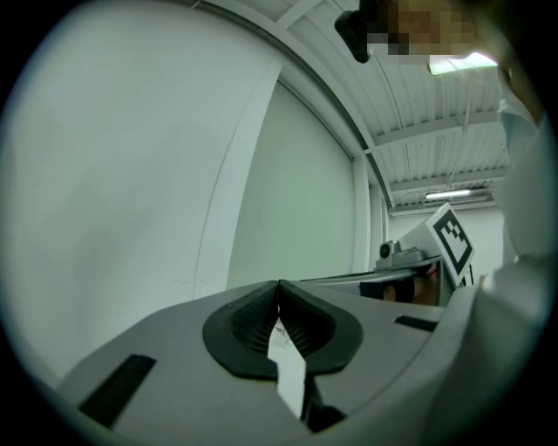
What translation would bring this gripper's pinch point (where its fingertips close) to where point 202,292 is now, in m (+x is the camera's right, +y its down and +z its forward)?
(-0.215, 0.146, 0.200)

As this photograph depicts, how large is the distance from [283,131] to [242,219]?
2.216 ft

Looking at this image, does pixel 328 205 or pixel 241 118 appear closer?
pixel 241 118

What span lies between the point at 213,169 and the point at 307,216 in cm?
65.0

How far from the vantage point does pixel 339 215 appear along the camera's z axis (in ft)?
3.954

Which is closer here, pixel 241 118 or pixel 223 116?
pixel 223 116

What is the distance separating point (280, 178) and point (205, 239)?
540 millimetres

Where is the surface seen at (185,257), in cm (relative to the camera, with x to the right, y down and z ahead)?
(-24.1, 9.7, 29.6)

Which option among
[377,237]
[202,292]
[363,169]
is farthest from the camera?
[377,237]

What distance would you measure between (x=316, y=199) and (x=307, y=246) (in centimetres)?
36.5

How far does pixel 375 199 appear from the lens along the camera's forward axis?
214.5 centimetres

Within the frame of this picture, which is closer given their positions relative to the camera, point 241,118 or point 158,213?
point 158,213

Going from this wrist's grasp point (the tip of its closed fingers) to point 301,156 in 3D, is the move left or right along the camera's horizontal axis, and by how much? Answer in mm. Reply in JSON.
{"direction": "right", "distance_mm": 164}

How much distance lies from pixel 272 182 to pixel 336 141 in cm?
132.2

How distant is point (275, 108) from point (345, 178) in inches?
43.79

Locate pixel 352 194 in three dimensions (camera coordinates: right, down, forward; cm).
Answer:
(96.8, -33.3, 154.0)

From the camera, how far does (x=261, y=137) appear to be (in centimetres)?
67.1

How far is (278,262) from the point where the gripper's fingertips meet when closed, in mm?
589

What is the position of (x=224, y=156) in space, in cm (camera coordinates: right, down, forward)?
(-17.2, -21.0, 38.7)

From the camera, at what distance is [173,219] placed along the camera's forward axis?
286mm

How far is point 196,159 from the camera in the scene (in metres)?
0.330

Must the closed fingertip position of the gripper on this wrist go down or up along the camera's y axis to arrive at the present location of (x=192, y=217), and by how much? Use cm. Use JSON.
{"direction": "up", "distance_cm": 6.2}

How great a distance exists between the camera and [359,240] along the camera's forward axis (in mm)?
1425

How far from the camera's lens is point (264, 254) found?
0.623m

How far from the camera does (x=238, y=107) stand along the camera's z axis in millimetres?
424

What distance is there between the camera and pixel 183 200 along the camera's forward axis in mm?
305

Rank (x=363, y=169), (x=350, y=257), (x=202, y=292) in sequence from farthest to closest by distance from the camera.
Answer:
(x=363, y=169) > (x=350, y=257) > (x=202, y=292)
